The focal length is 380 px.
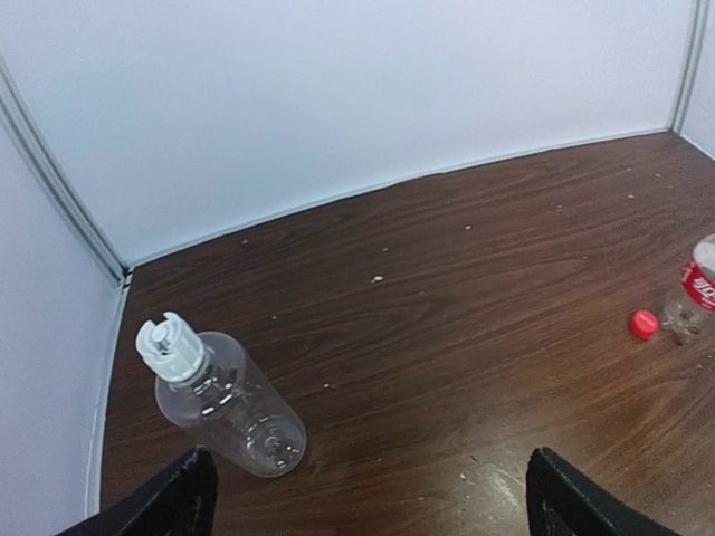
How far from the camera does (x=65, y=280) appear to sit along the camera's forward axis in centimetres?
41.8

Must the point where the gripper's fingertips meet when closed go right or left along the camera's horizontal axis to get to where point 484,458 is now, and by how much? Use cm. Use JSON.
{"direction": "right", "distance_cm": 9.7}

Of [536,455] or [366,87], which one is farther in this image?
[366,87]

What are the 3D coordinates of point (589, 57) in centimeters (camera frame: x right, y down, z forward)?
(37.8, -37.8, 48.7)

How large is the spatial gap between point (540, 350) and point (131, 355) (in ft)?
1.559

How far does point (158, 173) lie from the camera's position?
0.472 meters

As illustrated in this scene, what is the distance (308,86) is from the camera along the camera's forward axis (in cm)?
45.0

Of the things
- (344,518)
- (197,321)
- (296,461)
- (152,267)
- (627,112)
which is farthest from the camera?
(627,112)

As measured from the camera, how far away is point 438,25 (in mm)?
425

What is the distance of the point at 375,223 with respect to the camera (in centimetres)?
50.0

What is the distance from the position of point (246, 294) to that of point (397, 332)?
7.73 inches

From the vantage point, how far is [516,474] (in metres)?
0.264

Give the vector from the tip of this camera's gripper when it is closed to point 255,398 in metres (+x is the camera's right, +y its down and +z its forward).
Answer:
(-0.074, 0.024, 0.136)

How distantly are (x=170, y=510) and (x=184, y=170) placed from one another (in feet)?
1.683

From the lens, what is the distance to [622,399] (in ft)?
0.935

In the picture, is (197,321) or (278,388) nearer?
(278,388)

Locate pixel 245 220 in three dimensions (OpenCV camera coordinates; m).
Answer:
(-0.189, -0.091, 0.557)

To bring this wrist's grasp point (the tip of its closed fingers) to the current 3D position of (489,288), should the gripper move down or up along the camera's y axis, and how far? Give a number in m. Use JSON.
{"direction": "up", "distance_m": 0.043}

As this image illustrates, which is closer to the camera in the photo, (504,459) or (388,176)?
(504,459)

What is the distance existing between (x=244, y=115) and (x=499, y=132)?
0.398 metres

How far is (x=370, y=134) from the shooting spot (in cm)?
51.9

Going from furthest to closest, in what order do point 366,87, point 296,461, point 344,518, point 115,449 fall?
point 366,87, point 115,449, point 296,461, point 344,518

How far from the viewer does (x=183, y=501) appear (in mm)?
74

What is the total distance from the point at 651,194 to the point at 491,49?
0.336 m

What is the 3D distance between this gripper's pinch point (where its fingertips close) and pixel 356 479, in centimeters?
22.3

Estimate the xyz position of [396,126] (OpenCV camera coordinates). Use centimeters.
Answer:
(4.2, -22.3, 52.0)

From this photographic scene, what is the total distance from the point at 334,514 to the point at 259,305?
25.4cm
